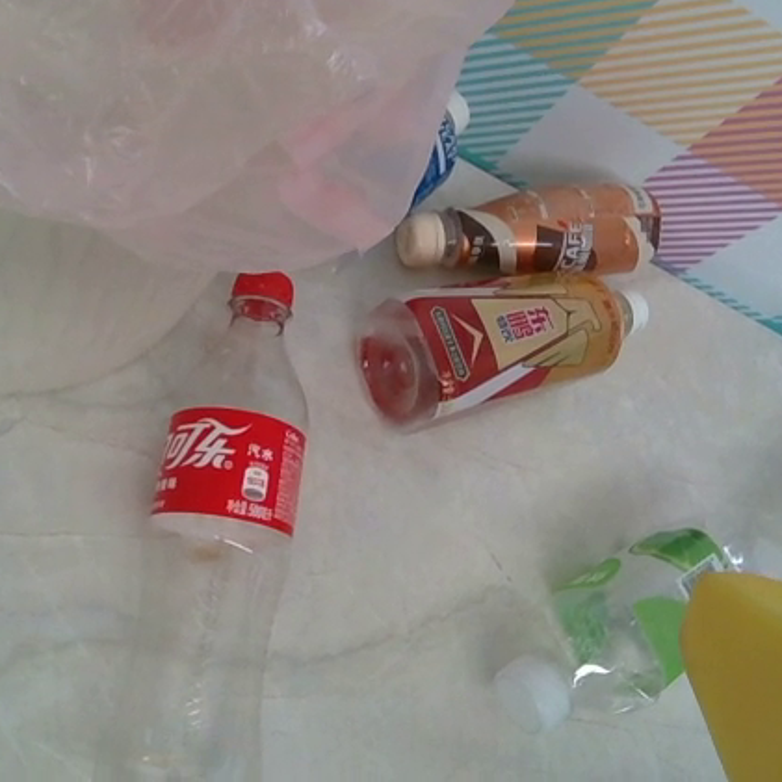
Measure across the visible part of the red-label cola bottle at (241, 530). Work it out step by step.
Real span ≈ 5.7 cm
Edges: (152, 518), (290, 538)
Span in the image = √((290 - 152)² + (538 - 518)²) = 139 px
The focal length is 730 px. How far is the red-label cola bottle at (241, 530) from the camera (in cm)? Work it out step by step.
Distance from the camera = focal length · real span / span in the image = 730 · 5.7 / 139 = 29.9 cm
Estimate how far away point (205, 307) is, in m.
0.386
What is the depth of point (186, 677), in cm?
31.7
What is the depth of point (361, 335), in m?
0.404
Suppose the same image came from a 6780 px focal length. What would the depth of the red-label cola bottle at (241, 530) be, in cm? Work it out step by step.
Distance from the camera = focal length · real span / span in the image = 6780 · 5.7 / 139 = 278.0 cm
